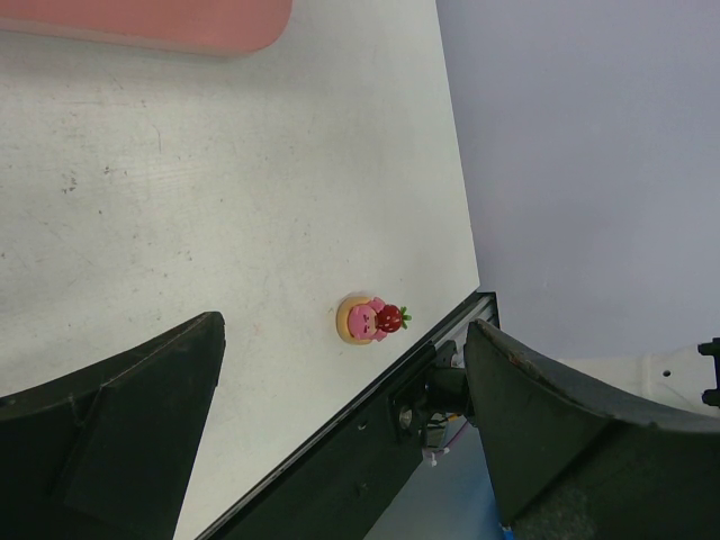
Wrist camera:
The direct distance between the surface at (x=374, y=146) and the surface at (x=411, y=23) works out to 24.0cm.
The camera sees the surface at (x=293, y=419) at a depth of 41.5cm.
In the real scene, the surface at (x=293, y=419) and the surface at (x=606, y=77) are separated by 66.3cm, point to point.
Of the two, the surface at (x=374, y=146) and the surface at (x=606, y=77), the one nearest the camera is the surface at (x=374, y=146).
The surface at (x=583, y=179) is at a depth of 71.5cm.
